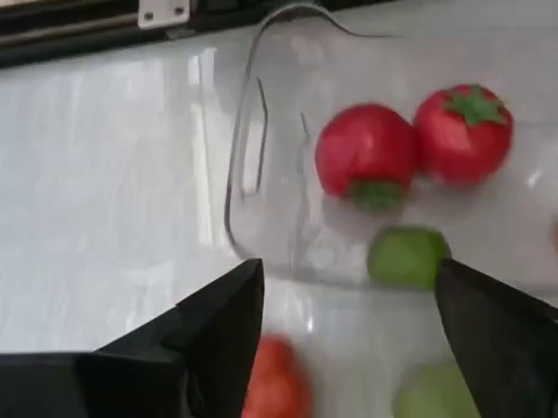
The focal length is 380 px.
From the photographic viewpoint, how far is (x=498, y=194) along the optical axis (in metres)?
0.264

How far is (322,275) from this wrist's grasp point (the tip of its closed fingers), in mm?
158

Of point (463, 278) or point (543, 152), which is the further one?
point (543, 152)

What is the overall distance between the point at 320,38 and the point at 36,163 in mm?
279

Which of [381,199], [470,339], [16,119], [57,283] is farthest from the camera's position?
[16,119]

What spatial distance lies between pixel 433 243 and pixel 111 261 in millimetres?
232

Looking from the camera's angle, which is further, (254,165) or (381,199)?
(254,165)

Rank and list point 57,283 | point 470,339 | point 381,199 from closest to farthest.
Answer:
1. point 470,339
2. point 381,199
3. point 57,283

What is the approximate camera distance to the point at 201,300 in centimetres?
7.9

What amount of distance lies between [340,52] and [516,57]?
0.514 ft

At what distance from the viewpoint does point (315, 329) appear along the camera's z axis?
249 mm

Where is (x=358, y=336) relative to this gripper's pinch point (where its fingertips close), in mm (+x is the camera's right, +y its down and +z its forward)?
(32, 64, 134)

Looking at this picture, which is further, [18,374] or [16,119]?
[16,119]

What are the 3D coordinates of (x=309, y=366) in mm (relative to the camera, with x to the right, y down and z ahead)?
(20, 101, 240)

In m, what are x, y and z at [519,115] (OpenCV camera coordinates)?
(0.195, -0.076, 0.287)

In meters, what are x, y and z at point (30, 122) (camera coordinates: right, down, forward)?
(-0.228, -0.080, 0.369)

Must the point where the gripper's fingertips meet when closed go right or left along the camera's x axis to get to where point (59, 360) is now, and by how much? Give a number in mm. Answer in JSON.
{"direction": "left", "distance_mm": 41}

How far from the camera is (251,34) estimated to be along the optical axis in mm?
374

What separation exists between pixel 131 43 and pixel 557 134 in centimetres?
39.7

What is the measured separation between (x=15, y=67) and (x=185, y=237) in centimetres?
27.7

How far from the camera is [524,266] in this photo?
240 mm

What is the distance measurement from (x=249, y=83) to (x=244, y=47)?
47mm

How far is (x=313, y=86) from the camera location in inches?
13.17

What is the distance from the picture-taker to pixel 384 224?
0.269m

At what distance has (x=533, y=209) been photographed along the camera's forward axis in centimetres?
25.5

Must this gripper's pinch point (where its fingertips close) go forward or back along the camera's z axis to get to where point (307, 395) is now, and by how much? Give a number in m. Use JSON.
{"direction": "forward", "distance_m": 0.092}

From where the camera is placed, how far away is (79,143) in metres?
0.349
